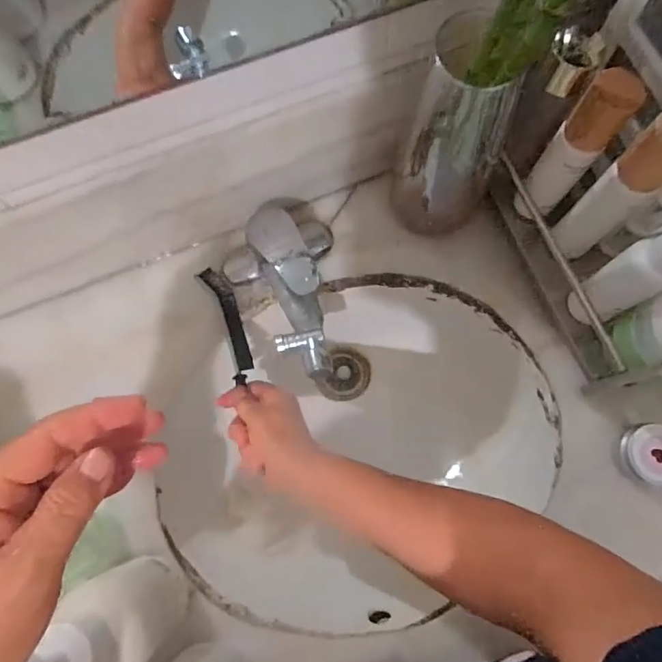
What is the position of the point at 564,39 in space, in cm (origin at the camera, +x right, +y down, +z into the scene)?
(19.3, -24.1, 39.8)

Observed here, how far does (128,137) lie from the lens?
37.8 cm

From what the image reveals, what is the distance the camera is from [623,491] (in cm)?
46.3

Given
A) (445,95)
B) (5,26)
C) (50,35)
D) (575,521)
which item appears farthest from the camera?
(50,35)

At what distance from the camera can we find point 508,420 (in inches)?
22.92

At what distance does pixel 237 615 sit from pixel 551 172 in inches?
20.35

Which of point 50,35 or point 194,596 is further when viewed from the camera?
point 50,35

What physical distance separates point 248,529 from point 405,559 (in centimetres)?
24.8

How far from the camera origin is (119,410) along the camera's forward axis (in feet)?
0.787

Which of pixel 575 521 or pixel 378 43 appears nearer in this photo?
pixel 378 43

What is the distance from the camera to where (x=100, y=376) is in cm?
50.8

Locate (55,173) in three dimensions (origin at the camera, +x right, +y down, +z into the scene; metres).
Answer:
(-0.219, -0.126, 0.382)

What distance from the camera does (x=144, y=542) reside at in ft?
1.530

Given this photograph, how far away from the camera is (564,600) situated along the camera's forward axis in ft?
0.905

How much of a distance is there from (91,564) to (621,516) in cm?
49.7

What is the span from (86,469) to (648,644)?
27.7cm

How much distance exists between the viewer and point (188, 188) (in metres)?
0.456

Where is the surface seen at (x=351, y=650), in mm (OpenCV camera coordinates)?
(19, 289, 435)

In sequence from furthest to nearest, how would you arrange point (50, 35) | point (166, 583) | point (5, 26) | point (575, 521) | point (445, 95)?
1. point (50, 35)
2. point (5, 26)
3. point (575, 521)
4. point (166, 583)
5. point (445, 95)

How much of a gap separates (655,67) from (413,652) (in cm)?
51.1

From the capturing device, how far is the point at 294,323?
18.66 inches

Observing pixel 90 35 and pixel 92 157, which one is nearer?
pixel 92 157

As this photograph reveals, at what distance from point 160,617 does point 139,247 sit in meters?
0.342
